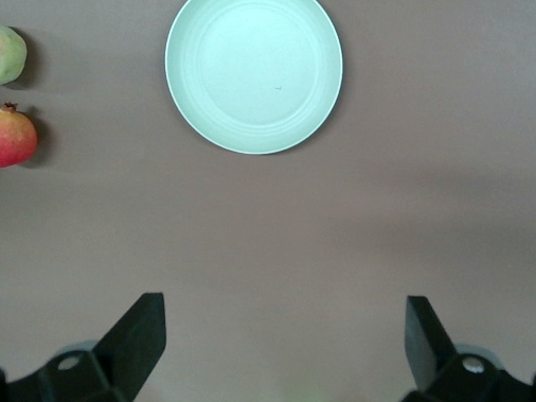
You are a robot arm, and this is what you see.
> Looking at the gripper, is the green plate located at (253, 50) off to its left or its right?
left
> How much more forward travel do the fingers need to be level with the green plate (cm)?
39.7 cm
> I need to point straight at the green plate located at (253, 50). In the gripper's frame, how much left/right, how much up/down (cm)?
left by 6.8 cm; up by 15.3 cm
